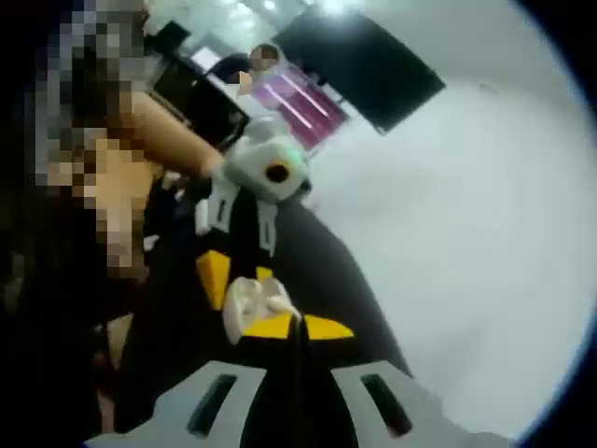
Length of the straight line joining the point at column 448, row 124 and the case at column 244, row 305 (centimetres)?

approx 128.1 cm

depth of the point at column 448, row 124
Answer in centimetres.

78.2 cm from the camera.

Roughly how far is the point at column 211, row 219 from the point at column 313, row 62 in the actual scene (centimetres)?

I'd say 72.9 cm.

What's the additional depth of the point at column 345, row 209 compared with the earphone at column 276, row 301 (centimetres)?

92.8 cm more distance.

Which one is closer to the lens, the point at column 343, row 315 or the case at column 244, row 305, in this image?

Looks like the case at column 244, row 305.

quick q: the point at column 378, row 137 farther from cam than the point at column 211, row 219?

Yes.

